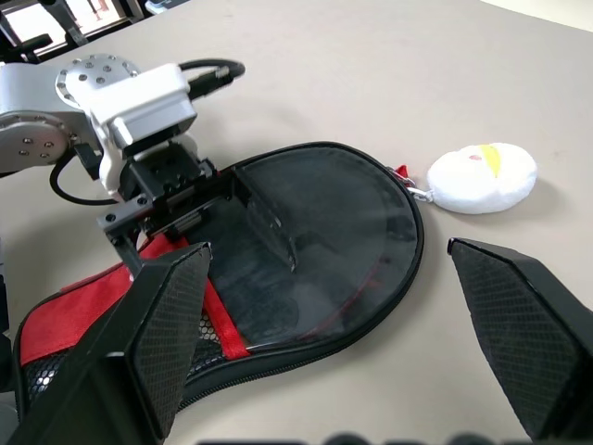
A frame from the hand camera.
what is distance between the point at (263, 423) and the point at (539, 272)
[a] 550 millimeters
[b] 174 millimeters
[c] 977 millimeters
[d] 309 millimeters
b
what is distance between the white-yellow ball charm at pixel (485, 176) and the point at (498, 299)
[a] 191 millimeters
[b] 386 millimeters
a
what is distance between the point at (149, 286) and the point at (405, 253)
[a] 196 millimeters
[b] 103 millimeters
[c] 54 millimeters
a
what is distance between the point at (113, 284) and the point at (436, 31)
[a] 238 millimeters
[b] 461 millimeters
b
